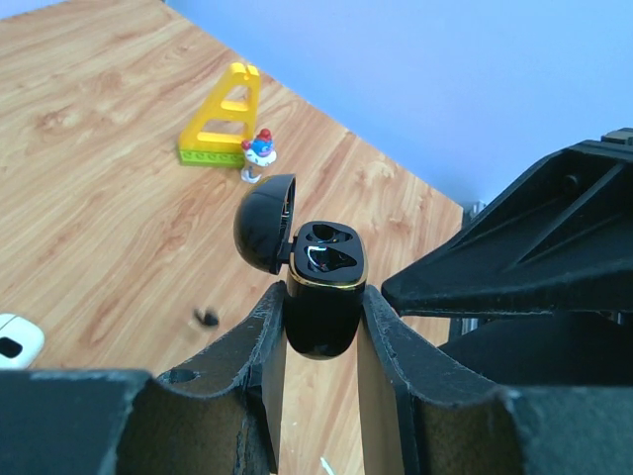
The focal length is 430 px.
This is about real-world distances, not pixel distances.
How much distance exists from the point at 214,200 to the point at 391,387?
479 millimetres

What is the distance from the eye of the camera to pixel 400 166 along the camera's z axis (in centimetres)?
78.7

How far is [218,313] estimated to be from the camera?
442 millimetres

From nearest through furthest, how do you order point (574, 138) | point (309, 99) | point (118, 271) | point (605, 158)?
point (605, 158) → point (118, 271) → point (574, 138) → point (309, 99)

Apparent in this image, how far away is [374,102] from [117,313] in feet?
1.918

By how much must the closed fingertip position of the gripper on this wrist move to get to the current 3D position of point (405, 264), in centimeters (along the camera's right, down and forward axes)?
(12.7, 2.1, 47.7)

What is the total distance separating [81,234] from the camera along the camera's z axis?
0.425 m

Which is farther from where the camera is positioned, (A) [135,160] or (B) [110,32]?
(B) [110,32]

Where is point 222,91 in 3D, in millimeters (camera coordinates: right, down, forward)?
(-108, -167, 492)

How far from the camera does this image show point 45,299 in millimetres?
375

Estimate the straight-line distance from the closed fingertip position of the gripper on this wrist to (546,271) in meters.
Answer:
0.070

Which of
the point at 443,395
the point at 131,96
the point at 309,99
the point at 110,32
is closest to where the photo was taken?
the point at 443,395

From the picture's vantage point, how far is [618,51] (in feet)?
2.047

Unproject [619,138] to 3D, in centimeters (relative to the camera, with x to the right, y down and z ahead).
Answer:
(9.7, -3.2, 13.3)

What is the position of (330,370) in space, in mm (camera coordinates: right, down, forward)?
(16, 145, 463)

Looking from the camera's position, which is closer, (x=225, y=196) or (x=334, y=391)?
(x=334, y=391)

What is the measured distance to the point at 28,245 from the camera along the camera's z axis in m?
0.395

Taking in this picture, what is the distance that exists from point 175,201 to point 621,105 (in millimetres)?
693

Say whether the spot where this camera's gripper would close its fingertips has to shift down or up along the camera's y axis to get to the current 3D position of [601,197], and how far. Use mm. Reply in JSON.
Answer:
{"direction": "up", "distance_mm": 31}

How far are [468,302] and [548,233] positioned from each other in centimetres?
3.2

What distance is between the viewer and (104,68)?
0.576 meters

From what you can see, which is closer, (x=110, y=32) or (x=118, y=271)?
(x=118, y=271)

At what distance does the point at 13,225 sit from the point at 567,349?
450 millimetres

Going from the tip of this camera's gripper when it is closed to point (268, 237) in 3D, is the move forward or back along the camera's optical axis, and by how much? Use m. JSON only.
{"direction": "back", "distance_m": 0.040}

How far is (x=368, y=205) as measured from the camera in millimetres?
672

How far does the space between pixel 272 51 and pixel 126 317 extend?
580 mm

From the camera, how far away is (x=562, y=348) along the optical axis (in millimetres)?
139
